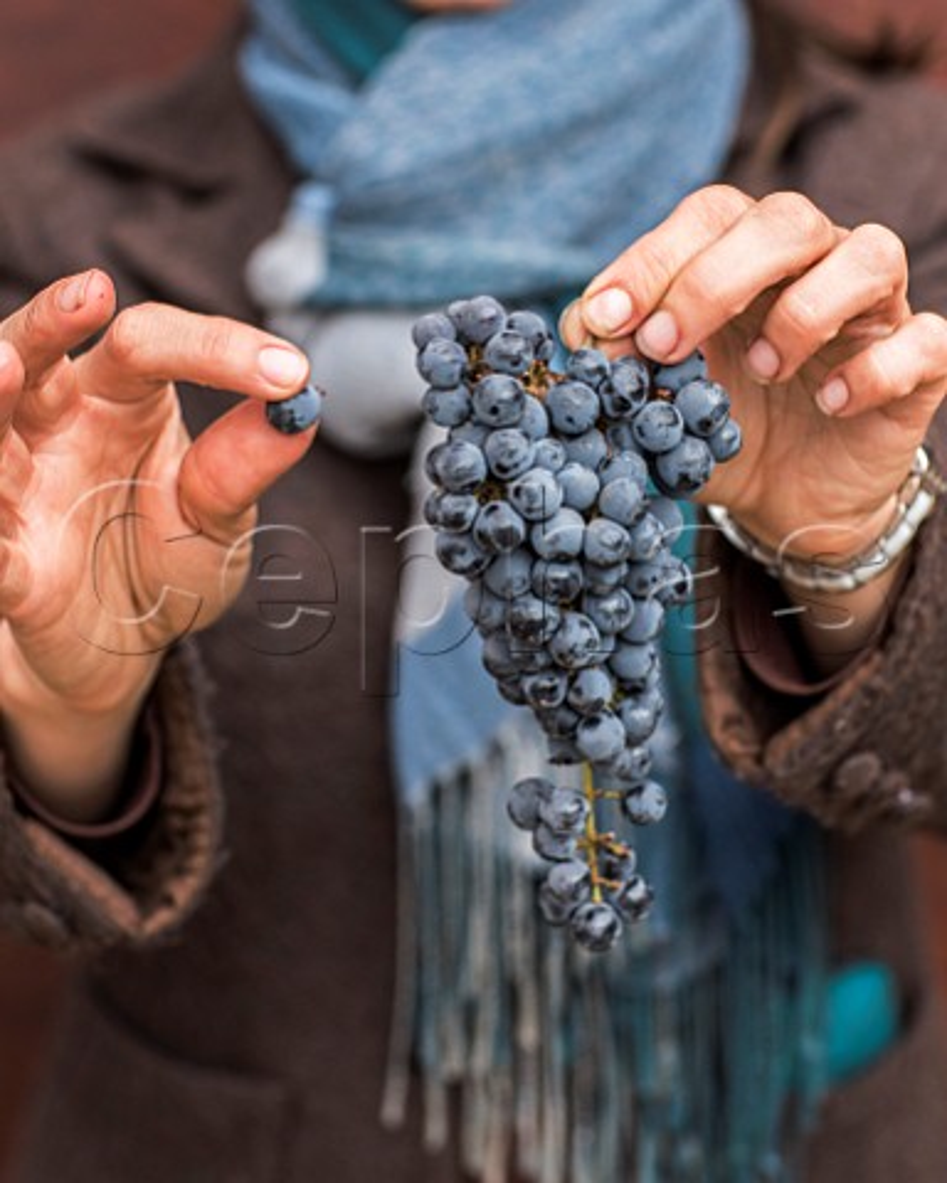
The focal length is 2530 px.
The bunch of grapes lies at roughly 62.4 centimetres from the camera.
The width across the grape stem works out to 0.3 centimetres.
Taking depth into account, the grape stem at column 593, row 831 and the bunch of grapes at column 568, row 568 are 7.6 centimetres apart.
